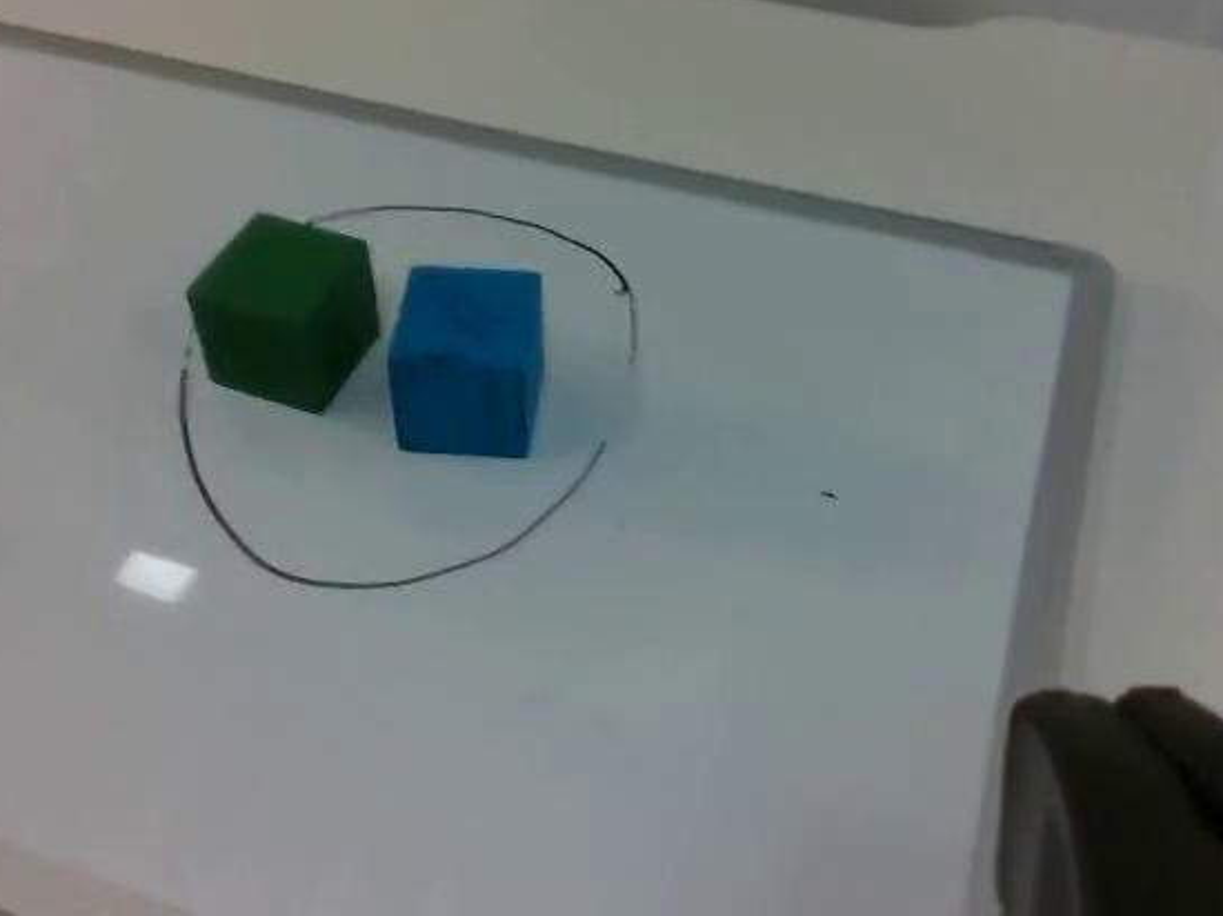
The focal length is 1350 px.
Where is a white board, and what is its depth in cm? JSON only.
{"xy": [714, 699], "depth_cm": 43.0}
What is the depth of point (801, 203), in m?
0.603
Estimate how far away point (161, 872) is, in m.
0.390
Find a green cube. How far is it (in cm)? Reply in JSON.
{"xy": [285, 303], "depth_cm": 48.3}
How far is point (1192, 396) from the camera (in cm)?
52.8
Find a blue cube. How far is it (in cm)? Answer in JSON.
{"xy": [468, 339], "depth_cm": 46.5}
